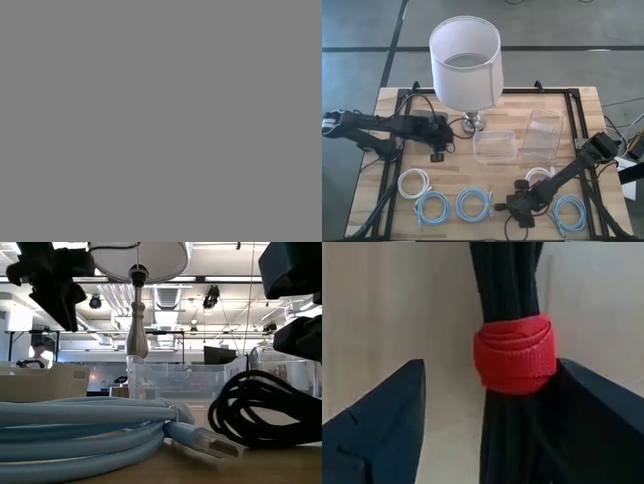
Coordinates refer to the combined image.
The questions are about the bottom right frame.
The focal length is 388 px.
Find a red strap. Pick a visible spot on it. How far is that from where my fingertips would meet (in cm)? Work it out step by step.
Where the fingertips would meet: pixel (498, 380), depth ≈ 10.9 cm
Red strap: pixel (514, 353), depth ≈ 10.0 cm
Forward = object depth − fingertip depth = 10.0 − 10.9 = -0.9 cm
Right of the fingertips ≈ 0.3 cm
Down from the fingertips ≈ -0.8 cm
Distance = √(forward² + right² + down²) = √((-0.9)² + 0.3² + (-0.8)²) = 1.2 cm
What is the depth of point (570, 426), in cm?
10.2
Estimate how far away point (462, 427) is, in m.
0.122
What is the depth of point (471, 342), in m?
0.118
